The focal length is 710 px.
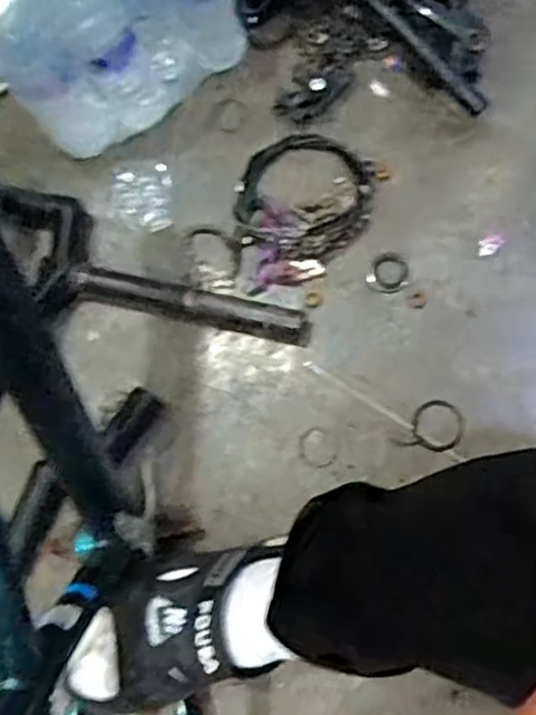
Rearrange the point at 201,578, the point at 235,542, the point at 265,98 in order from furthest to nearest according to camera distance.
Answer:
the point at 265,98 > the point at 235,542 > the point at 201,578

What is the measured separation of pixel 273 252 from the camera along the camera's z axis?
2.410ft

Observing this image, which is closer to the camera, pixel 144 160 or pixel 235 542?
pixel 235 542

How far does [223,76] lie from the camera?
0.773 meters

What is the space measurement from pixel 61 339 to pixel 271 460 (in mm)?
247

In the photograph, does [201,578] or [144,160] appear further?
[144,160]

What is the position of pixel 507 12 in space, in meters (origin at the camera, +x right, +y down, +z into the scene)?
(0.264, -0.380, 0.750)

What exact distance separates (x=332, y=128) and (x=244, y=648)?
0.514 meters

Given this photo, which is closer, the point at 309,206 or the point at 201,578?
the point at 201,578

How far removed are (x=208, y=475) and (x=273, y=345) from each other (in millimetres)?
144

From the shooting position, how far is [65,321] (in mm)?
754

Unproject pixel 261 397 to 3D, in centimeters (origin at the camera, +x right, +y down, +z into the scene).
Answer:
(-0.5, 4.0, 72.0)

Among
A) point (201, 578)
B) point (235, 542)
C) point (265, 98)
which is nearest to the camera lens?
point (201, 578)

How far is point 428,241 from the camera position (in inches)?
28.47

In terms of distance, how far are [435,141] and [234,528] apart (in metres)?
0.451

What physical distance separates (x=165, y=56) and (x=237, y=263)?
23.3 cm

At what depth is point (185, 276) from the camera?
0.749 meters

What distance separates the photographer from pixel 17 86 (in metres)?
0.665

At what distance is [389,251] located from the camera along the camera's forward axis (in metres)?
0.728

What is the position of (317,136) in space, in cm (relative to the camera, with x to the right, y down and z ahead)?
(5.3, -23.6, 75.0)

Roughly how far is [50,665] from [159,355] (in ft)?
1.093

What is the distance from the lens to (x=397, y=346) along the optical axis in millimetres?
713

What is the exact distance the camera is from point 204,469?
0.715 m
